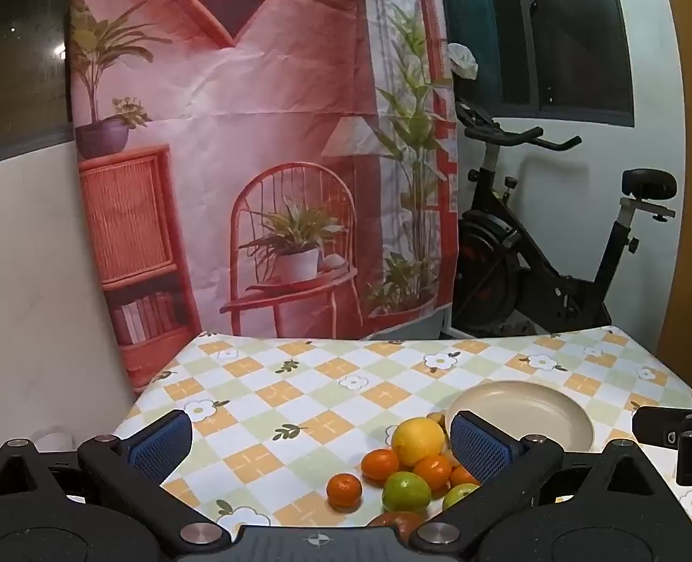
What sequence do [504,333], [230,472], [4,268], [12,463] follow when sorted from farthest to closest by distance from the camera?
[504,333], [4,268], [230,472], [12,463]

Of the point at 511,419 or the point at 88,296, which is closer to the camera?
the point at 511,419

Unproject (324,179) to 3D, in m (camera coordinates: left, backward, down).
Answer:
(0.059, -1.115, -0.287)

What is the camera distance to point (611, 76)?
1.21 m

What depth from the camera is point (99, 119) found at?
708 mm

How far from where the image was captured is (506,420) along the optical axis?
474 mm

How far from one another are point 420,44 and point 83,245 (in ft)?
4.15

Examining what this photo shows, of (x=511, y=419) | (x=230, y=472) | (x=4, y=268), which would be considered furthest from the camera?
(x=4, y=268)

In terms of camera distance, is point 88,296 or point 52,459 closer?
point 52,459

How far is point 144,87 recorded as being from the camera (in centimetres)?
75.0

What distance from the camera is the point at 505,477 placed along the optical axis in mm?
76

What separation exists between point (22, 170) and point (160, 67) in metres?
0.50

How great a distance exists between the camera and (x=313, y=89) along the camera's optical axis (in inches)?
40.24

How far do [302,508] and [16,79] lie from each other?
4.577 feet

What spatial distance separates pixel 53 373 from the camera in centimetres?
96.8

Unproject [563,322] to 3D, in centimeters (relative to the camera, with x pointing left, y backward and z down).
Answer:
(-79.9, -132.0, 13.4)

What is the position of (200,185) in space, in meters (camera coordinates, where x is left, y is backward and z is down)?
(0.339, -0.895, -0.233)

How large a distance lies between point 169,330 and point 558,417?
2.787 feet

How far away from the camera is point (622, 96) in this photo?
3.941 feet

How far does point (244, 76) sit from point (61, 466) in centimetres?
100.7

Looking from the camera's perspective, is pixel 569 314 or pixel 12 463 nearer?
pixel 12 463

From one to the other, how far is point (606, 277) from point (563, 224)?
0.41m

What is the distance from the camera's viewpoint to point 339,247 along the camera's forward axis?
1204 millimetres
